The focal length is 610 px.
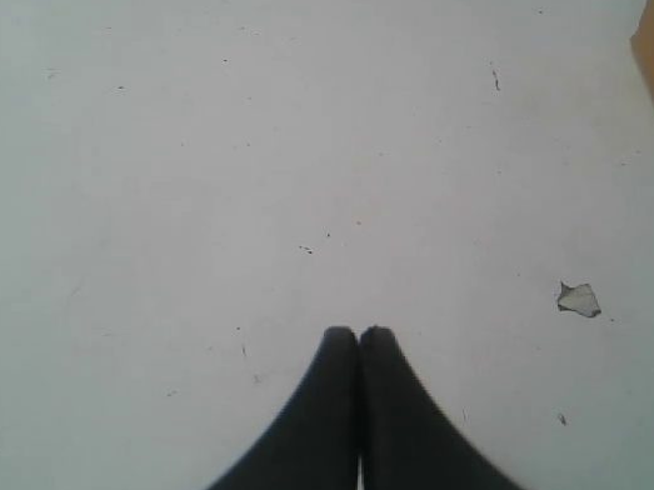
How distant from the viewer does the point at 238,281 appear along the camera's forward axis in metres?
0.305

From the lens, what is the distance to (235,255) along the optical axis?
31.8 cm

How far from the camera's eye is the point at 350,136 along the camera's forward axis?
392mm

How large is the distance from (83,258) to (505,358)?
21.0cm

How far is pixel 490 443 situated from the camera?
0.246m

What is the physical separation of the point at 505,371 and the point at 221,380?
0.401 feet

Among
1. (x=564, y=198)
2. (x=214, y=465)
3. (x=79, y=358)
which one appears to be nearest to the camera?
(x=214, y=465)

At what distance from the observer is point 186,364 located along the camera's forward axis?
10.67 inches

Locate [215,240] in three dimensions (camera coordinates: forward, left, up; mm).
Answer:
(326, 58, 2)

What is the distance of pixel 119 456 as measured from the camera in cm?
24.1

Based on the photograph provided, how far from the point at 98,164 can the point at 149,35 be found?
6.34 inches

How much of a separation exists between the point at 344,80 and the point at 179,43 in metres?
0.135

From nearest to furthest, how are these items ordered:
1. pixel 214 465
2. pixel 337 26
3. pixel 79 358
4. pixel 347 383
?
pixel 347 383 < pixel 214 465 < pixel 79 358 < pixel 337 26

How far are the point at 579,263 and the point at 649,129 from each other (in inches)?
5.84

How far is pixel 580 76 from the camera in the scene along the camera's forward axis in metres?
0.449

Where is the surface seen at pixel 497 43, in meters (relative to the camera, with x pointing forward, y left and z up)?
(0.484, -0.137, 0.163)

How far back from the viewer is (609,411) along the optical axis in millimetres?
258

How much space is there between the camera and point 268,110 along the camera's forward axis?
0.412 meters

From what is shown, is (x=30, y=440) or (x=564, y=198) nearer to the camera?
(x=30, y=440)

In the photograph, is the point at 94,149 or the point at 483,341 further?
the point at 94,149

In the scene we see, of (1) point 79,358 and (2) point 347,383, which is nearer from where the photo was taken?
(2) point 347,383

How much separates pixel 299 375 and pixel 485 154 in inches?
7.70

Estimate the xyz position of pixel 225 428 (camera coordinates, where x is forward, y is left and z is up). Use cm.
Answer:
(25.0, 4.0, -7.2)
